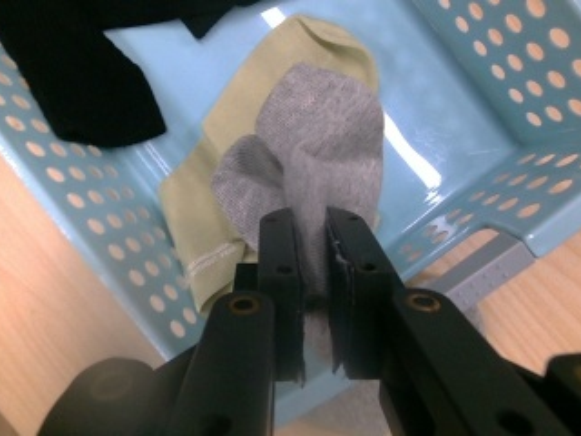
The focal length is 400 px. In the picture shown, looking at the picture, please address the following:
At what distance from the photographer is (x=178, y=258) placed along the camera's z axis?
0.221 m

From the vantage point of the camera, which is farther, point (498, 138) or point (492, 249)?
point (498, 138)

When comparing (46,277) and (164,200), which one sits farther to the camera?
(46,277)

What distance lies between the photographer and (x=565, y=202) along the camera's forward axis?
15.0 centimetres

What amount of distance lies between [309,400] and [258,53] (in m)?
0.181

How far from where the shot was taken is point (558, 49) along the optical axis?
159 mm

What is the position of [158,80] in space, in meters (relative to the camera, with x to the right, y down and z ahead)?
(-0.079, -0.082, 0.231)

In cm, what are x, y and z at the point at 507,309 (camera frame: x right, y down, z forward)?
(12.8, 5.4, 23.7)

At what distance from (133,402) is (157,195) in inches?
7.92

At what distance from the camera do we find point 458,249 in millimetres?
235

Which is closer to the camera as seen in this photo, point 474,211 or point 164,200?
point 474,211

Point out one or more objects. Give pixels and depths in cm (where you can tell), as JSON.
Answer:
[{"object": "grey sock", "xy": [316, 151]}, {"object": "pale yellow-green sock", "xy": [202, 226], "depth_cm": 22.2}]

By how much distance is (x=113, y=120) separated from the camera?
0.218 metres

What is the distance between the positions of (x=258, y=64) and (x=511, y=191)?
0.146 m

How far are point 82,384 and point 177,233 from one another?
16.9cm

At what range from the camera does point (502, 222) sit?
6.69 inches

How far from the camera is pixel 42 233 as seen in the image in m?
0.252

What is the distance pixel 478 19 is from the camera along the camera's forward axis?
186 millimetres
